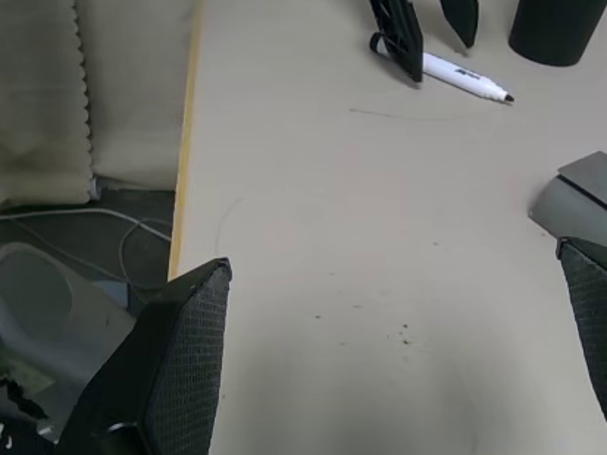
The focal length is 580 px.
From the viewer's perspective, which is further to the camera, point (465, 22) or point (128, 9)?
point (128, 9)

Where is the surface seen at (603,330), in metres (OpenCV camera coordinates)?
(0.056, 0.019, 0.103)

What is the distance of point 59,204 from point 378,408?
3.985 ft

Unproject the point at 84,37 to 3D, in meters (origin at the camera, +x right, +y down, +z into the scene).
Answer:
(-0.407, -0.356, 1.123)

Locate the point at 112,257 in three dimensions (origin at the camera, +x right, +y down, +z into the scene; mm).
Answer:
(-387, 63, 1213)

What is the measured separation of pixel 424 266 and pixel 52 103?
3.581ft

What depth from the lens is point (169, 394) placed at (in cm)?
9.2

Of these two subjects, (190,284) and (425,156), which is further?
(425,156)

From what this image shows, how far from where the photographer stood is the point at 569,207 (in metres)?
0.284

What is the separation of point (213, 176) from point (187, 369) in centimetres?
21.5

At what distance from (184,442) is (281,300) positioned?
6.16 inches

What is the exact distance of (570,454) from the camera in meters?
0.206

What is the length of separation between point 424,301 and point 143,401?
189 millimetres

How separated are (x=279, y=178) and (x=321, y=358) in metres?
0.115

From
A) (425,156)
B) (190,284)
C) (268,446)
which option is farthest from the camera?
(425,156)

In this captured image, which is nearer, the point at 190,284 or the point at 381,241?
the point at 190,284

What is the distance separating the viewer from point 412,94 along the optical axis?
1.285 ft

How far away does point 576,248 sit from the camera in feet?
0.384

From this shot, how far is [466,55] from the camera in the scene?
17.49 inches

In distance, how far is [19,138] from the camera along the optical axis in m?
1.219

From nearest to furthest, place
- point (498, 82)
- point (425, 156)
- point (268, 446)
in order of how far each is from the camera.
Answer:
point (268, 446), point (425, 156), point (498, 82)

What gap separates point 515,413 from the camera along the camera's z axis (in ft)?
0.714

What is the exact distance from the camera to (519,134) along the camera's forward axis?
368mm
